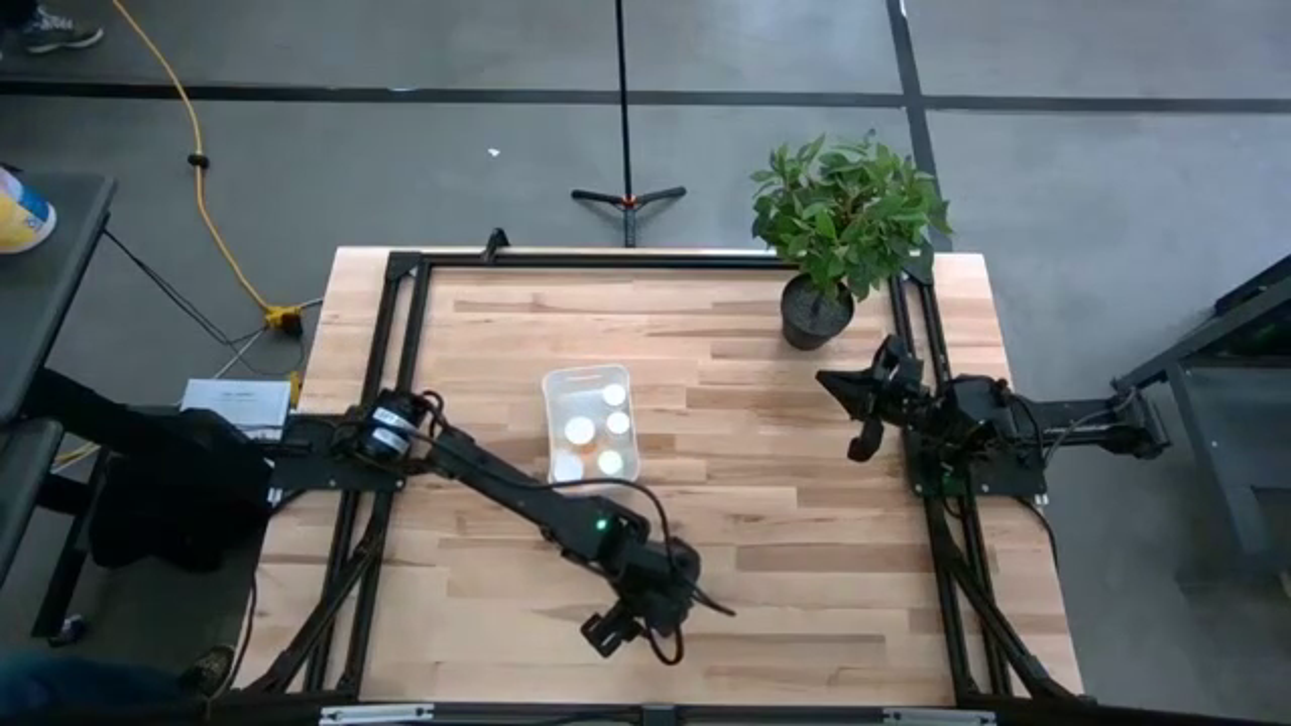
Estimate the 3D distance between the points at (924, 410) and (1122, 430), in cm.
27.9
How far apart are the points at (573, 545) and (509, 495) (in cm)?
9.3
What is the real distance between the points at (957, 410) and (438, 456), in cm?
61.7
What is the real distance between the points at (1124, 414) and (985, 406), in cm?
24.9
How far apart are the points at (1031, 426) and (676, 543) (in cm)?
50.0
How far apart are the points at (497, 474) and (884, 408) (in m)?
0.516
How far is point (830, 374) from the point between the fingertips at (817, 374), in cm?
1.7
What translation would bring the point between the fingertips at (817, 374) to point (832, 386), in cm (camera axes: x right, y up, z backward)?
1.7, -1.7, 1.1
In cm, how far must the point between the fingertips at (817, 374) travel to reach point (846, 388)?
4.4
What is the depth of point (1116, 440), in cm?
91.5
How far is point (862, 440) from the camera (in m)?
0.825
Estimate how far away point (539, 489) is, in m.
0.710
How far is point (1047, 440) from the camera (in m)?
0.918
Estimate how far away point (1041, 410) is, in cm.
86.8
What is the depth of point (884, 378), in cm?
88.1
